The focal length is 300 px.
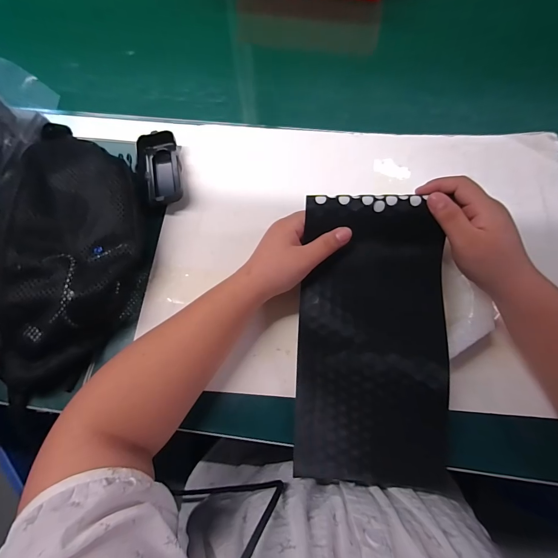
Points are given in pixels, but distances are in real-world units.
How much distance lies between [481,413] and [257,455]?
0.913ft

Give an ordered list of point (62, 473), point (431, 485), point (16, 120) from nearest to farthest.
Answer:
point (62, 473), point (431, 485), point (16, 120)

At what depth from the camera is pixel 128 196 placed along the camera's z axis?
32.7 cm

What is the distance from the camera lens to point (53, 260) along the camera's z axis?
0.982 feet

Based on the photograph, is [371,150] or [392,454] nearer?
[392,454]

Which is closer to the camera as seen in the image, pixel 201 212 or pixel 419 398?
pixel 419 398

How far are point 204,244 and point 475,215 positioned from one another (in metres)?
0.279

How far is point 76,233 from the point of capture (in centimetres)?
31.1

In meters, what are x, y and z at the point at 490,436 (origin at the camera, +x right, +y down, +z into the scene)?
(0.197, 0.147, 0.283)

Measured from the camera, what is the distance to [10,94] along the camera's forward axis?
1.155 feet

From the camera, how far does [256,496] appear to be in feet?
0.951

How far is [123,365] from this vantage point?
0.254 m

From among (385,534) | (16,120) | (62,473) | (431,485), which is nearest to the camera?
(62,473)

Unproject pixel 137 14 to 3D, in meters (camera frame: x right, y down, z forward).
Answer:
(-0.411, -0.770, 0.882)

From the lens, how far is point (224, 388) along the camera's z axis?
303 millimetres

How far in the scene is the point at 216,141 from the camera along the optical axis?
1.391 ft

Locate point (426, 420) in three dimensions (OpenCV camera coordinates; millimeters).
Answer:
(130, 125, 267)

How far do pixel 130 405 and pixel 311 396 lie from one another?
0.156 meters

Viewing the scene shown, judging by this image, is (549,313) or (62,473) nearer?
(62,473)

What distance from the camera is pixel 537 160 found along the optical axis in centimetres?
38.5

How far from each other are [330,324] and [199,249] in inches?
7.07

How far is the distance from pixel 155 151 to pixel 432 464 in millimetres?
467

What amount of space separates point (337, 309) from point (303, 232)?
82mm
